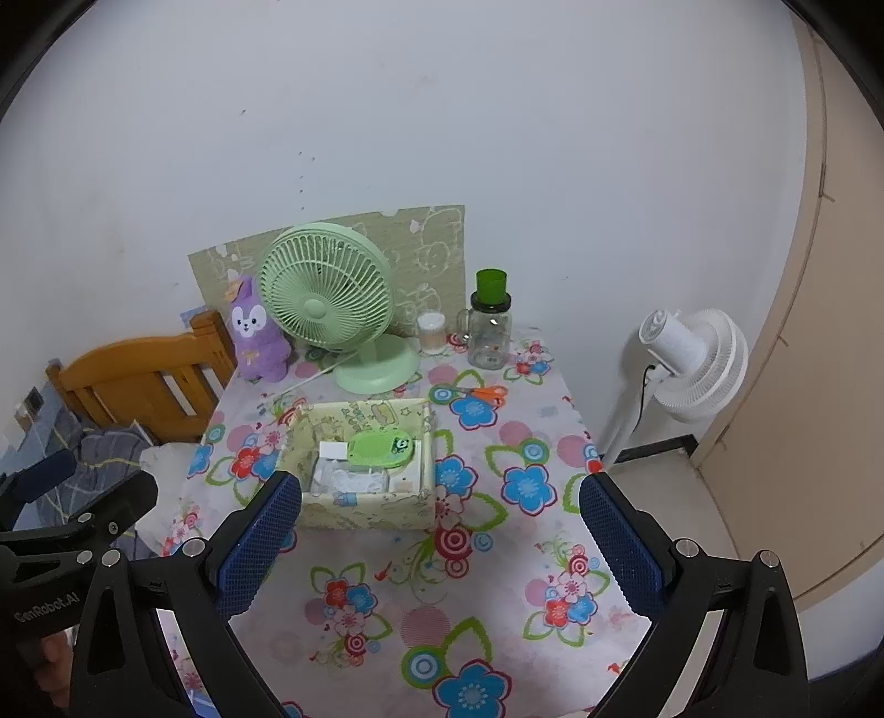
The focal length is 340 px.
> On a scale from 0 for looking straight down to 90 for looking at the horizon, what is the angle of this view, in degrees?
52
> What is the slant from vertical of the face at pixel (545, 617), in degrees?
90
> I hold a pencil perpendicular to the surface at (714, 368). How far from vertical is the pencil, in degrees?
58
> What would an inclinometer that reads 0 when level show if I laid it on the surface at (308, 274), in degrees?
86
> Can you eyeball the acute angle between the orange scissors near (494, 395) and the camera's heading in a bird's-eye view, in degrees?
68
